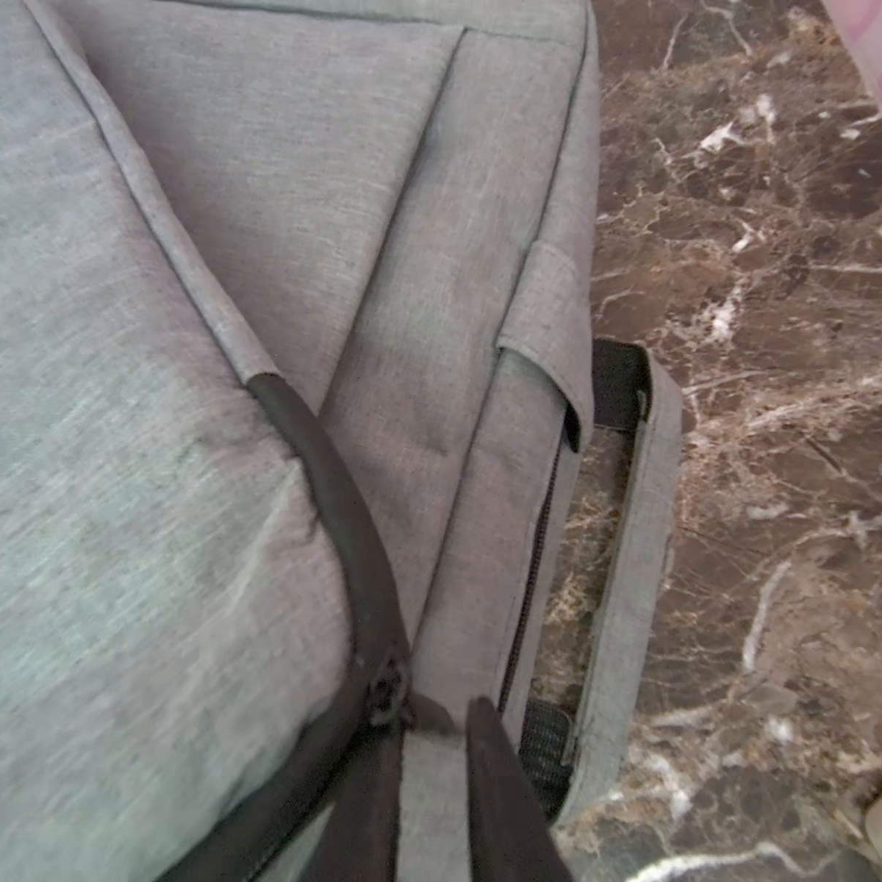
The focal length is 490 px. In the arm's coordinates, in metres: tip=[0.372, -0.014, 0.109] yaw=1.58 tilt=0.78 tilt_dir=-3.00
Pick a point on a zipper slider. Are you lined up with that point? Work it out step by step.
Zipper slider: at (386, 692)
Where the gripper would land, going straight down: (448, 693)
Offset right in the image ≈ -0.006 m
Offset up in the image ≈ 0.007 m
Image right, in the arm's axes = (cos(yaw), sin(yaw)) = (cos(1.58), sin(1.58)) = (-0.009, 1.000)
Image up, in the arm's axes = (-sin(yaw), cos(yaw)) = (-1.000, -0.009)
Move = offset right · image right + offset up · image up = -0.006 · (-0.009, 1.000) + 0.007 · (-1.000, -0.009) = (-0.007, -0.006) m
Target = tip + move = (0.372, -0.014) + (-0.007, -0.006) = (0.365, -0.020) m
Distance to move = √((-0.007)² + (-0.006)²) = 0.009 m
Lined up (within 0.02 m)? 0.009 < 0.02, so yes
